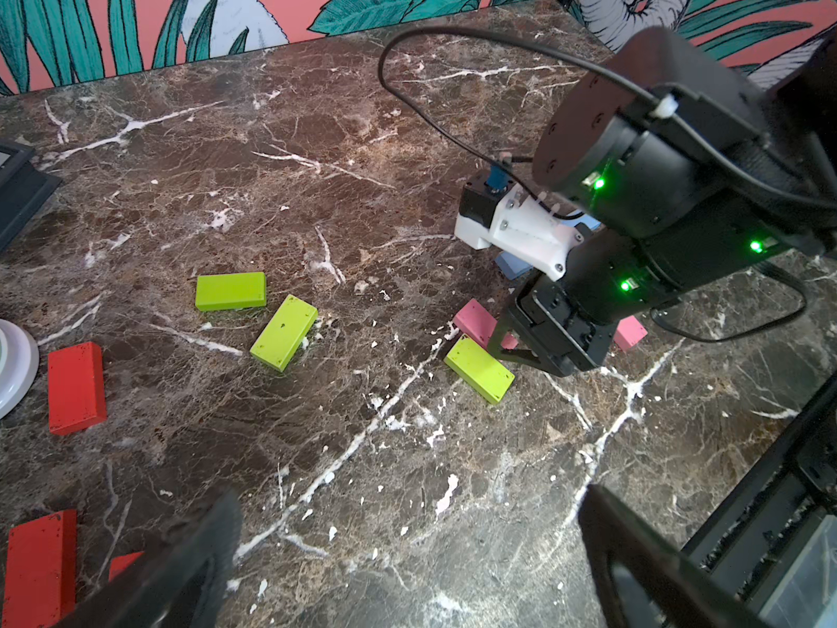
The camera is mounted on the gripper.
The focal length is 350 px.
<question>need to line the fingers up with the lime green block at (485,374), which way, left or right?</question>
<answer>Right.</answer>
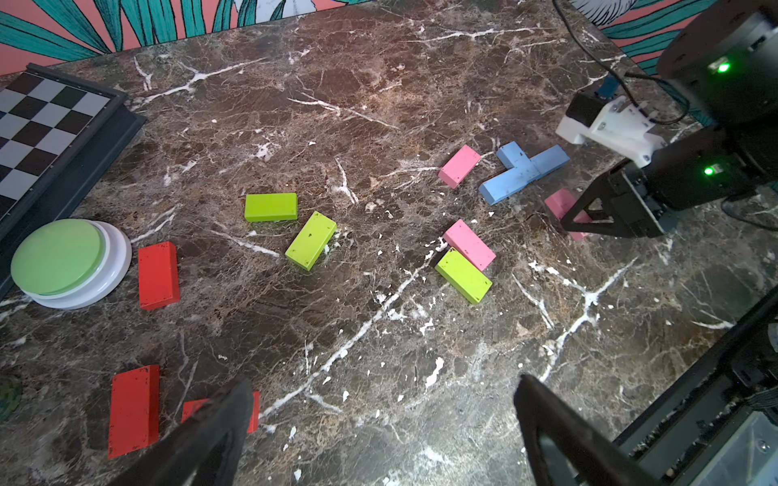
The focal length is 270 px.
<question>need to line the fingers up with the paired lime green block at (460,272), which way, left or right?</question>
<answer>Right.</answer>
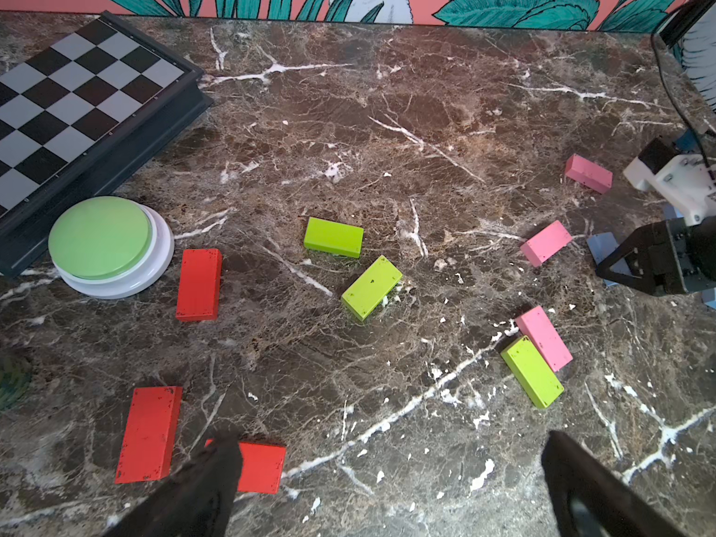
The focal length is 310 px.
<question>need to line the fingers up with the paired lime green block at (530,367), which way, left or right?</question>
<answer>Right.</answer>
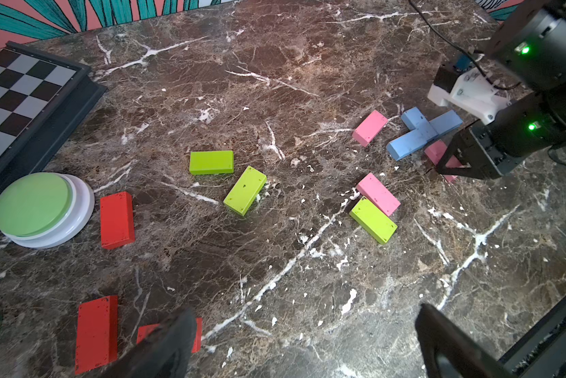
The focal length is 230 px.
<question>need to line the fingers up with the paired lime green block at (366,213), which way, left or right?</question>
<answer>Right.</answer>
